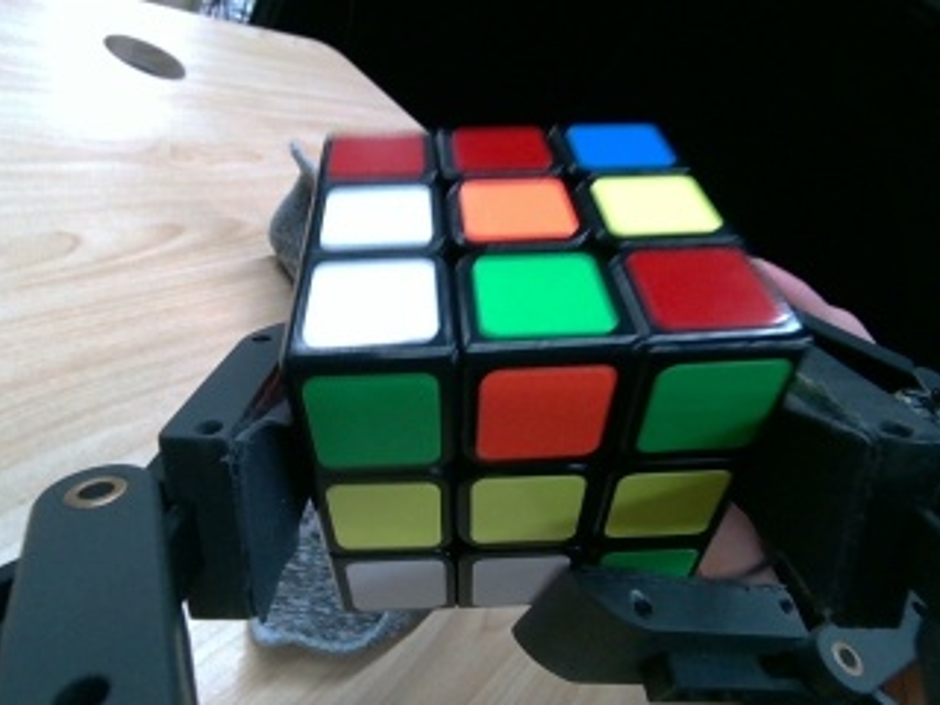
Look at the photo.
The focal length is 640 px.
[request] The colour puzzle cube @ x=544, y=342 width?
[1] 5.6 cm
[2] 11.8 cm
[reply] [1]
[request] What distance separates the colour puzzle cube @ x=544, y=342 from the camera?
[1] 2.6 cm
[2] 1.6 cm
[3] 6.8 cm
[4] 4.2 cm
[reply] [3]
